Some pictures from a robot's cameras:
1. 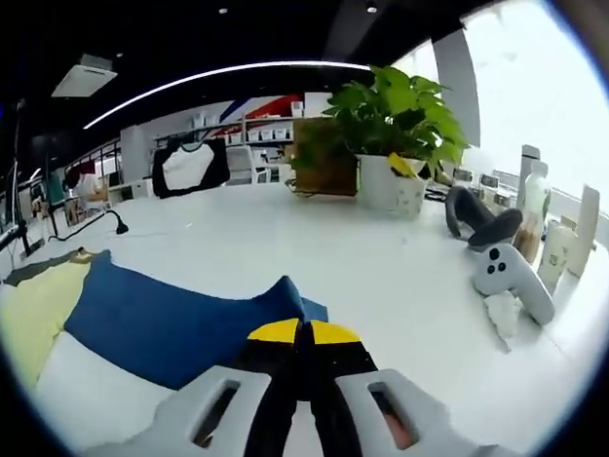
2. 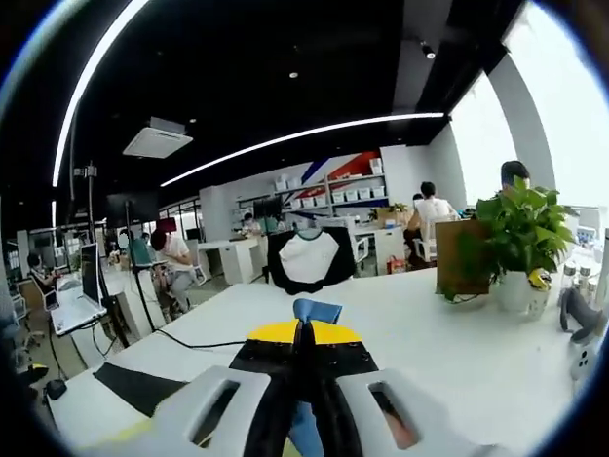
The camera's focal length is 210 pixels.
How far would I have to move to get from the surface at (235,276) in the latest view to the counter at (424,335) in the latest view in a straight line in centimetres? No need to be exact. Approx. 343 centimeters
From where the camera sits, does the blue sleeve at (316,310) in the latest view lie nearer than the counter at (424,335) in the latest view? Yes
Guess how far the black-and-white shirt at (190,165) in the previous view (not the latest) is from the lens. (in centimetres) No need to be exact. Approx. 94 centimeters
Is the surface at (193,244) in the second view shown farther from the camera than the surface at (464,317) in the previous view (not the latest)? Yes
